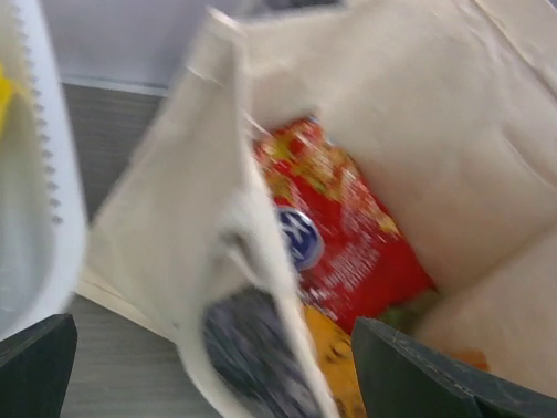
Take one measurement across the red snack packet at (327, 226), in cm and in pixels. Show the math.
True size ≈ 18.6 cm
Endpoints: (270, 136), (381, 312)
Size in pixels = √((381 − 270)² + (312 − 136)²) = 208 px
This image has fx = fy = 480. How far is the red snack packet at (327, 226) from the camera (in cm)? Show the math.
Distance = focal length × true size ÷ size in pixels = 480 × 18.6 ÷ 208 = 42.9 cm
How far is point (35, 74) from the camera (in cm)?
32.7
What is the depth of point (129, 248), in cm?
33.8
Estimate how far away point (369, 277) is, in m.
0.42
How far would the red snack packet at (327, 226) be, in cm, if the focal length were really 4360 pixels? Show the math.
Distance = focal length × true size ÷ size in pixels = 4360 × 18.6 ÷ 208 = 389.9 cm
